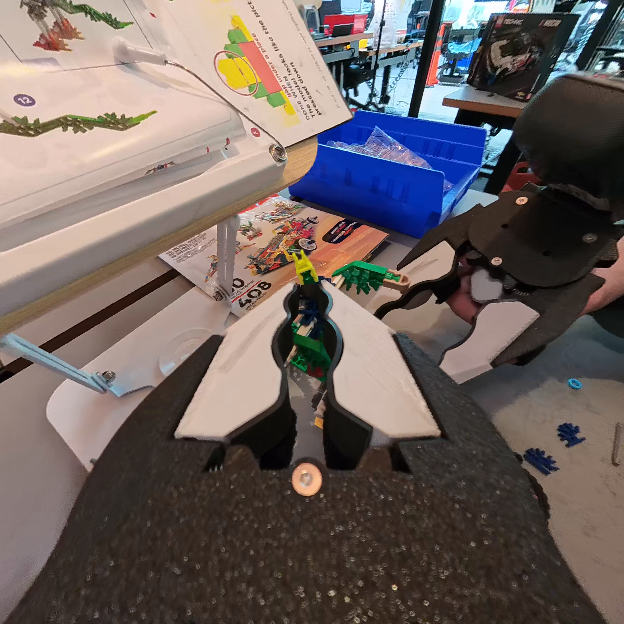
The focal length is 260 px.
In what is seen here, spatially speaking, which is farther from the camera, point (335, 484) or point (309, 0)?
point (309, 0)

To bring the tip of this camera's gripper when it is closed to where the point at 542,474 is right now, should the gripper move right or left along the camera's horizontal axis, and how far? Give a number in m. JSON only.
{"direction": "right", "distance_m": 0.177}

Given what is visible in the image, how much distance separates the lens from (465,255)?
187mm

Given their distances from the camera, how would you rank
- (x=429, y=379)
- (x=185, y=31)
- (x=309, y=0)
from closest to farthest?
(x=429, y=379) → (x=185, y=31) → (x=309, y=0)

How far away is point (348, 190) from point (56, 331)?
0.43 m

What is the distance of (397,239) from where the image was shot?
1.331ft

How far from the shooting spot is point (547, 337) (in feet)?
0.49

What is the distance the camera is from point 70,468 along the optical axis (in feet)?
0.68

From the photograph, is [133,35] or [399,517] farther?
[133,35]

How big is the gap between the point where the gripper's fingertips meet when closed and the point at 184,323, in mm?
206

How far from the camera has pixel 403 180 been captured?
356mm

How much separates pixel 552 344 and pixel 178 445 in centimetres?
35.8

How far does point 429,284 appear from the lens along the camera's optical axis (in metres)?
0.20

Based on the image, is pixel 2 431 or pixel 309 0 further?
pixel 309 0

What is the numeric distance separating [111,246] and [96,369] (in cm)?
21.0

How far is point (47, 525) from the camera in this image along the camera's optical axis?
18.5 cm

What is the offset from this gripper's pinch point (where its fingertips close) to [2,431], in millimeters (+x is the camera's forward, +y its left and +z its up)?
(75, 268, -119)

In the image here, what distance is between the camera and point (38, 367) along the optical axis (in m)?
0.27

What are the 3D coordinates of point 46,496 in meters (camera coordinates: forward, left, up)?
(0.196, 0.199, -0.138)

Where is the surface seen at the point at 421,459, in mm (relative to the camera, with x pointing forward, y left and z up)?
(58, -24, -33)

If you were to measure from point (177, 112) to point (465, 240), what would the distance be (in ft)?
0.64

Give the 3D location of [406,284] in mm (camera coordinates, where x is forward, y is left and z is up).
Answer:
(158, -57, 17)

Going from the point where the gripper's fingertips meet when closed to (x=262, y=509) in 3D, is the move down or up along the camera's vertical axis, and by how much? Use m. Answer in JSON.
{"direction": "down", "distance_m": 0.051}

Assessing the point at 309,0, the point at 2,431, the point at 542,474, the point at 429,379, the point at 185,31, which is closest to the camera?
the point at 429,379

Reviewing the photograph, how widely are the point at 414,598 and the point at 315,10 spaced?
9.571 ft

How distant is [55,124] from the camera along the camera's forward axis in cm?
11.4

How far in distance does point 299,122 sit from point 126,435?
228 millimetres
